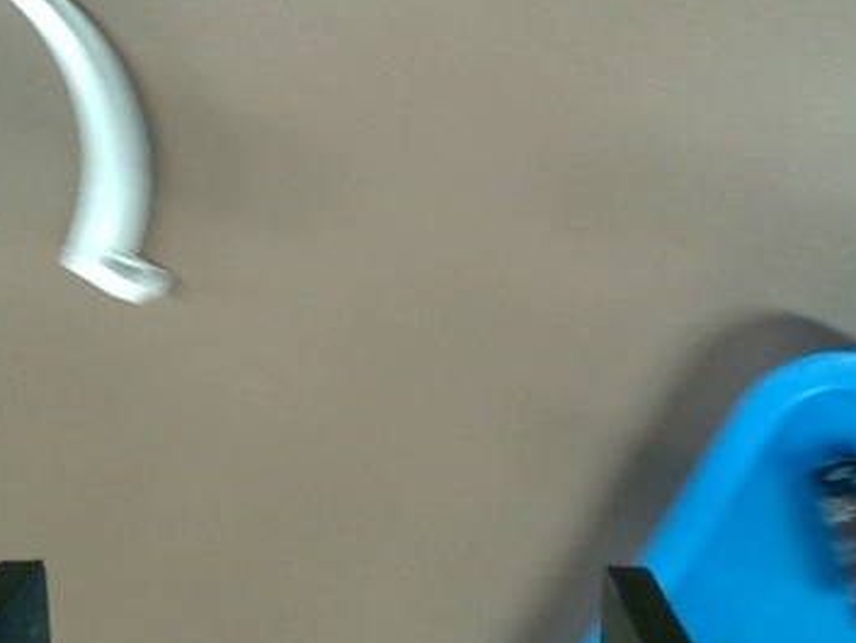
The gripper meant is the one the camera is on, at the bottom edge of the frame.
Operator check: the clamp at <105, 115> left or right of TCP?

left

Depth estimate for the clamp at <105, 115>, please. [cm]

33.2 cm

